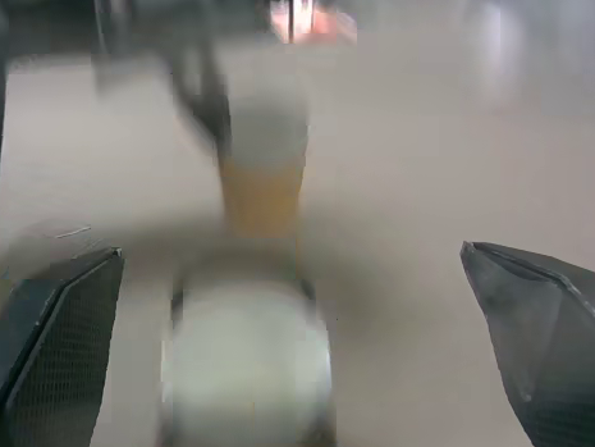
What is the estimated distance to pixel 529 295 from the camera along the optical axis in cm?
8.4

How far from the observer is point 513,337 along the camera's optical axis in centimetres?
8.8

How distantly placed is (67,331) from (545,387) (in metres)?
0.072

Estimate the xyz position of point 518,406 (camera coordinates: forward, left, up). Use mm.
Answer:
(87, -36, -30)

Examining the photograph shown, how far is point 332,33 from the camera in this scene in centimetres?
86.8

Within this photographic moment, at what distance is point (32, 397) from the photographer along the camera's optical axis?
0.061 metres

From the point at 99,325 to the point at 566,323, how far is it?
0.239ft

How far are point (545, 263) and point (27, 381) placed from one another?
0.257ft

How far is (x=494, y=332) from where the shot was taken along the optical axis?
94 mm

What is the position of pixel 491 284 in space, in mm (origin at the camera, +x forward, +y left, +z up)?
(95, -35, -11)

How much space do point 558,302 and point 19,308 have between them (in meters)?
0.078

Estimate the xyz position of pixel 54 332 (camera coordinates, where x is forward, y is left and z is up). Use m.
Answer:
(0.067, 0.033, -0.015)

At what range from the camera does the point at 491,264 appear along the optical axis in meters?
0.095

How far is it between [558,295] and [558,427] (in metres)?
0.019

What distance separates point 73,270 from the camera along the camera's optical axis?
7.9 centimetres

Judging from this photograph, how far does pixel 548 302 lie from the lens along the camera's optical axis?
0.260ft

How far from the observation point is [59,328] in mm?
68
